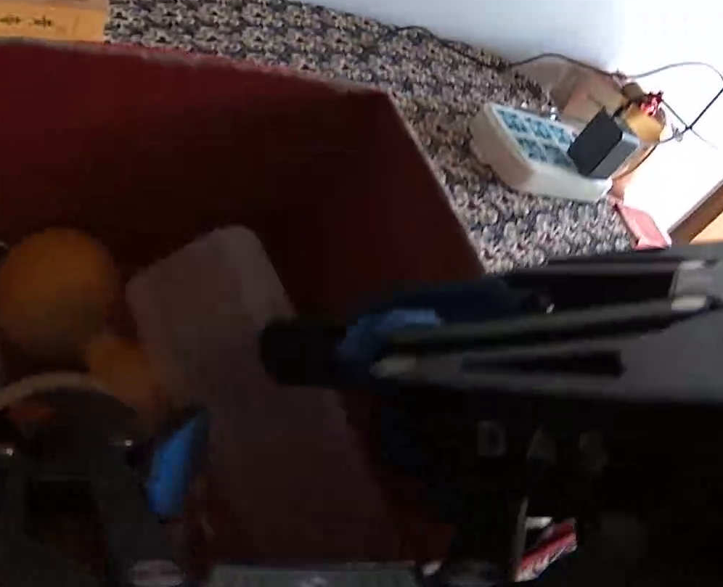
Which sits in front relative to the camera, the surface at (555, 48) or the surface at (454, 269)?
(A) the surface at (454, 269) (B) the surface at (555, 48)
(A)
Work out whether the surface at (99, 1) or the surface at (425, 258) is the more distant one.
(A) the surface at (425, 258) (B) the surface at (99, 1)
(B)
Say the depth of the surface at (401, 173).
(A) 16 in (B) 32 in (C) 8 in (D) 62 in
(C)
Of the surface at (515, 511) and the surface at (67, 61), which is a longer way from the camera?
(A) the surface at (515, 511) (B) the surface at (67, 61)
(B)
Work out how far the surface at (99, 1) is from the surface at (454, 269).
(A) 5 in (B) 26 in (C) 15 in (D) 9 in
(C)
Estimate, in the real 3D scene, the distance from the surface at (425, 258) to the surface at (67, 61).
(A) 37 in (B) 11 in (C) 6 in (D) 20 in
(C)
